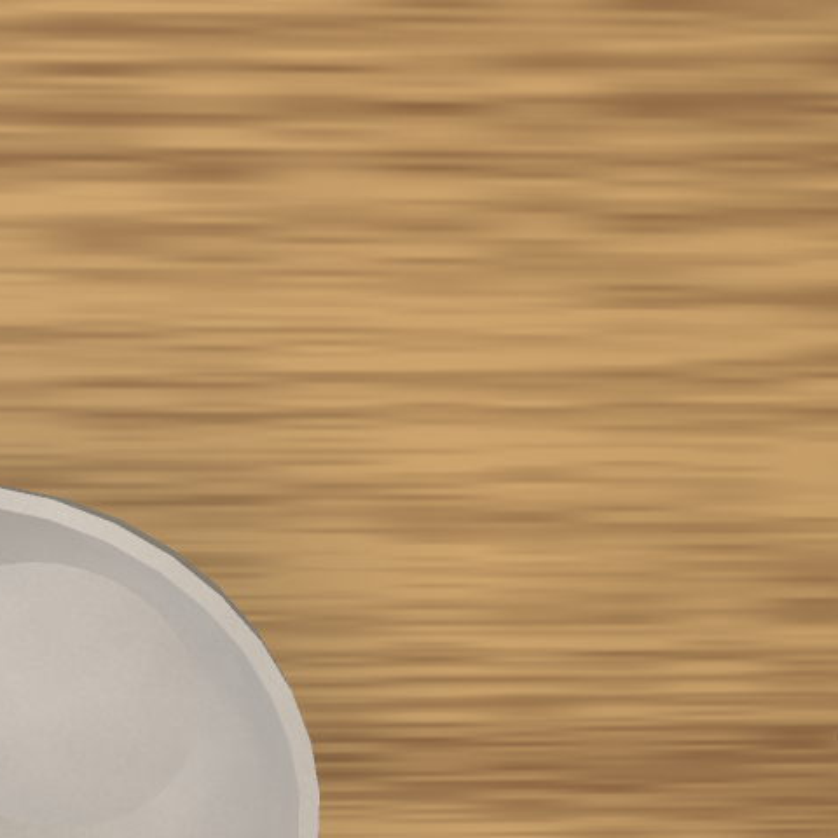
The gripper's remaining advance to be level with the bowl at (x=11, y=669) is five centimetres.
Compared with the fingertips, the bowl at (x=11, y=669) sits off to the side by seven centimetres to the left.
For the jaws to reach the surface at (x=124, y=418), they need to travel four centimetres to the left, two centimetres up and six centimetres forward.
Centering the tool tip on the surface at (x=161, y=119) calls for a sideways translation of three centimetres to the left.
The surface at (x=161, y=119) has a depth from the camera of fifteen centimetres.
Aiming the end effector at the surface at (x=161, y=119) requires, in the camera image, a move up.
